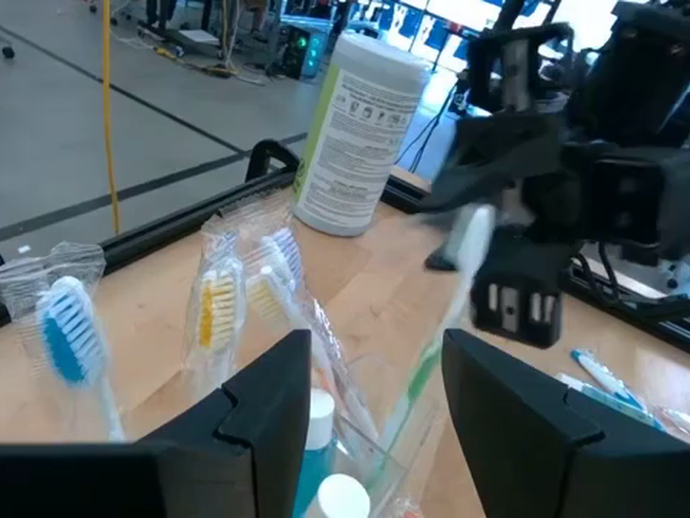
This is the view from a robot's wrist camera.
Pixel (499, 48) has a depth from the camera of 25.2 cm.
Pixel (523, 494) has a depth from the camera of 7.0 cm.
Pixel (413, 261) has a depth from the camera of 58.1 cm.
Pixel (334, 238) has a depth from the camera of 56.7 cm.
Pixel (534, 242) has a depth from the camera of 26.3 cm.
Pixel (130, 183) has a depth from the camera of 215.6 cm.
